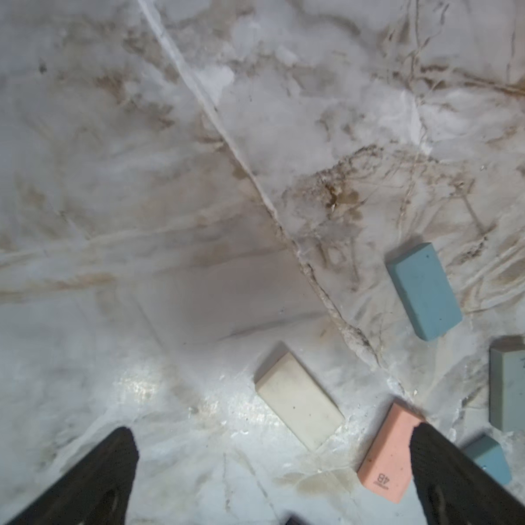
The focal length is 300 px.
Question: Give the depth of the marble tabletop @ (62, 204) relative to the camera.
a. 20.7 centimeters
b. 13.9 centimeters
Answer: b

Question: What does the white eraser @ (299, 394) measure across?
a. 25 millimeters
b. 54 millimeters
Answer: a

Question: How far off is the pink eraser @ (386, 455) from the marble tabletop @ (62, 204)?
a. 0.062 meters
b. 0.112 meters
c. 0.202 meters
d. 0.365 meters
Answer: c

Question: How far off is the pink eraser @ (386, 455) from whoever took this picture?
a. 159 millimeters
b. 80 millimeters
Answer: a

